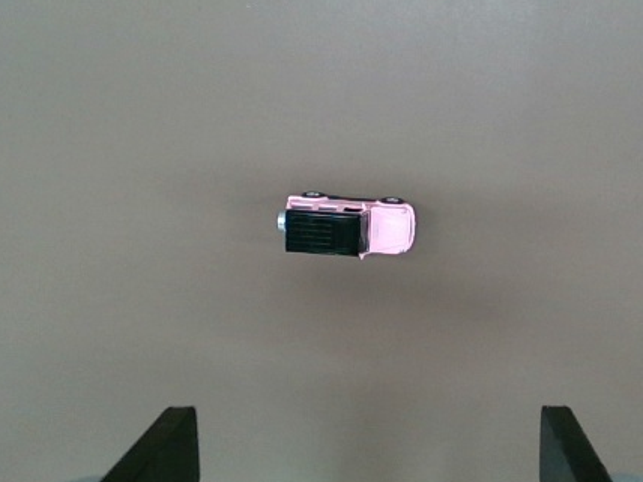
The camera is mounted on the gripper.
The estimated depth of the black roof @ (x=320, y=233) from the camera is 54.7 centimeters.
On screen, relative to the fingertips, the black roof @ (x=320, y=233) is higher.
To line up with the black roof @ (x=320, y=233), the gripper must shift left.
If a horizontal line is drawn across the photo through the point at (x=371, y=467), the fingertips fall above it.
